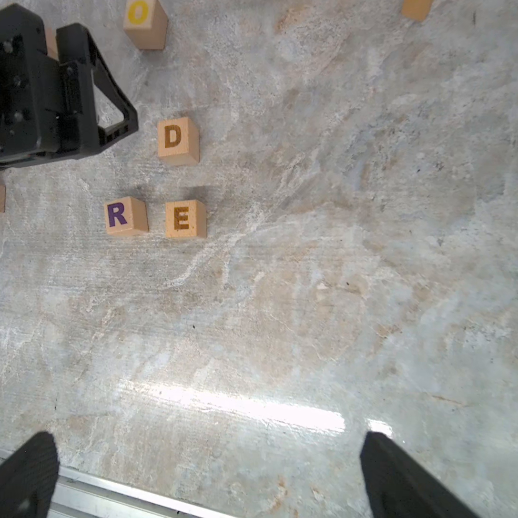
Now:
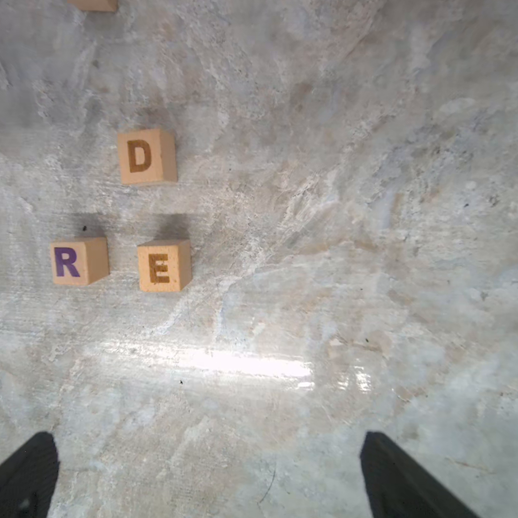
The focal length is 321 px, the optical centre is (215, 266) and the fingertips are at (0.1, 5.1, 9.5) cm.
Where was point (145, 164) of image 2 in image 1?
[176, 141]
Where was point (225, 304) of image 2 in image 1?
[232, 257]
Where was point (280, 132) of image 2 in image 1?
[276, 123]
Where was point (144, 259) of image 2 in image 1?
[170, 212]
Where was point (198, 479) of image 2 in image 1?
[203, 421]
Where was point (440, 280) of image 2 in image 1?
[404, 231]
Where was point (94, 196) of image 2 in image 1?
[136, 176]
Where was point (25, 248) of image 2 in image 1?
[79, 217]
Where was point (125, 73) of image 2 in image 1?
[166, 88]
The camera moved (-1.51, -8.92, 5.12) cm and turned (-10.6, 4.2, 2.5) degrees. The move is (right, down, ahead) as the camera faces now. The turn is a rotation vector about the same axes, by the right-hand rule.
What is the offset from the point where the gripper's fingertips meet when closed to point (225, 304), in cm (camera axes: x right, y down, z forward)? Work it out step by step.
Match in image 1: (232, 257)
Lens distortion: small
Corrected for the turn = (232, 257) rotated by (10.6, -4.2, -2.5) degrees = (207, 196)
Shift in y = 196 - 304 = -108 px
Pixels from centre = 196 - 266 = -70 px
Depth = (focal length × move down - pixels from centre × move ahead) / shift = (321 × (-8.92) - (-70) × 5.12) / (-108) = (-2863.32 - (-358.4)) / (-108) = -2504.92 / (-108) = 23.2 cm
Right of the camera ≈ 0.8 cm
Down from the camera ≈ 2.6 cm
From the fingertips = (right, down, depth) - fingertips = (0.8, 2.6, 23.2) - (0.1, 5.1, 9.5) = (0.7, -2.5, 13.7) cm
Between the fingers? no
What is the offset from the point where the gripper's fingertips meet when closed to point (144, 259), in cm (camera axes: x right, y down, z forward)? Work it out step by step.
Match in image 1: (170, 212)
Lens distortion: small
Corrected for the turn = (170, 212) rotated by (10.6, -4.2, -2.5) degrees = (139, 150)
Shift in y = 150 - 259 = -109 px
Pixels from centre = 150 - 266 = -116 px
Depth = (focal length × move down - pixels from centre × move ahead) / shift = (321 × (-8.92) - (-116) × 5.12) / (-109) = (-2863.32 - (-593.92)) / (-109) = -2269.4 / (-109) = 20.8 cm
Right of the camera = (x - centre x) × depth / focal length = (144 - 215) × 20.8 / 321 = -4.6 cm
Down from the camera = (y - centre y) × depth / focal length = (259 - 266) × 20.8 / 321 = -0.5 cm
From the fingertips = (right, down, depth) - fingertips = (-4.6, -0.5, 20.8) - (0.1, 5.1, 9.5) = (-4.7, -5.6, 11.3) cm
Between the fingers? no
